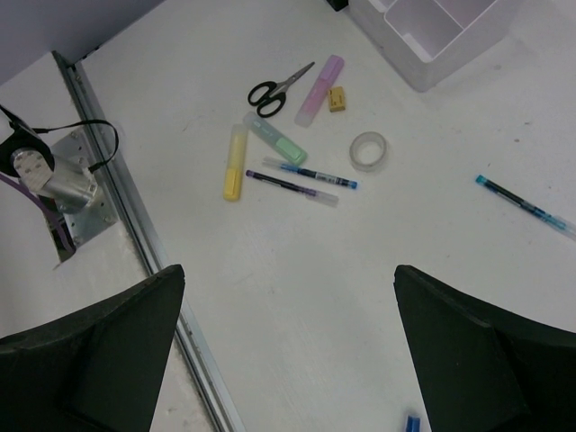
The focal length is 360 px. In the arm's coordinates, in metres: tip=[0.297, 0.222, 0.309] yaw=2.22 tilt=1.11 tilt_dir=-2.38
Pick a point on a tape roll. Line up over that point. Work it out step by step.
Tape roll: pixel (369, 137)
Spot straight below the gripper: (346, 297)
Error right in the picture ≈ 0.042 m
Error up in the picture ≈ 0.213 m
Picture right, in the arm's axes = (cos(yaw), sin(yaw)) = (cos(2.22), sin(2.22)) = (-0.605, 0.797)
Picture up, in the arm's axes = (-sin(yaw), cos(yaw)) = (-0.797, -0.605)
Move = error right * picture right + error up * picture up = 0.042 * (-0.605, 0.797) + 0.213 * (-0.797, -0.605) = (-0.195, -0.095) m
New position = tip + move = (0.297, 0.222) + (-0.195, -0.095) = (0.102, 0.127) m
Length of the move = sqrt((-0.195)^2 + (-0.095)^2) = 0.217 m
Already lined up (within 0.02 m)? 0.217 >= 0.02, so no
